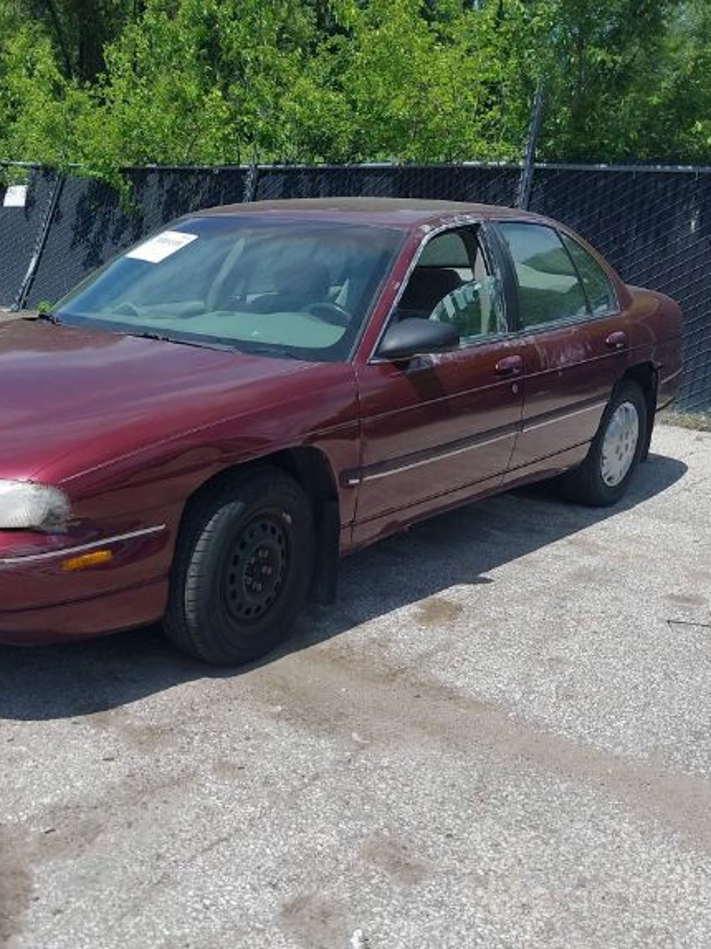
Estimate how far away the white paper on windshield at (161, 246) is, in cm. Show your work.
Opposite edges: (125, 255), (197, 235)
Physical size ~ 33.9 cm
Size in the image = sqrt((197 - 125)**2 + (255 - 235)**2) = 75 px
Focal length ~ 1260 px
Distance from the camera = focal length * physical size / size in the image = 1260 * 33.9 / 75 = 569.5 cm
